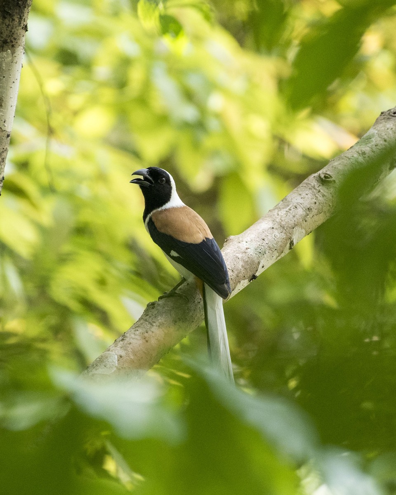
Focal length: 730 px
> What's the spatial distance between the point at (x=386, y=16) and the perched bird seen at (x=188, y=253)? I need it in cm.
58.8
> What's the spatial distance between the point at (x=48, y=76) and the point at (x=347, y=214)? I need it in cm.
95.7
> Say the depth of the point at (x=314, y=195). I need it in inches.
36.4
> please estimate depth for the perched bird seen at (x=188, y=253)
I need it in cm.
102.8
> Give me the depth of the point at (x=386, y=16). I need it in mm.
479
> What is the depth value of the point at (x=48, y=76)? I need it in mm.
1313
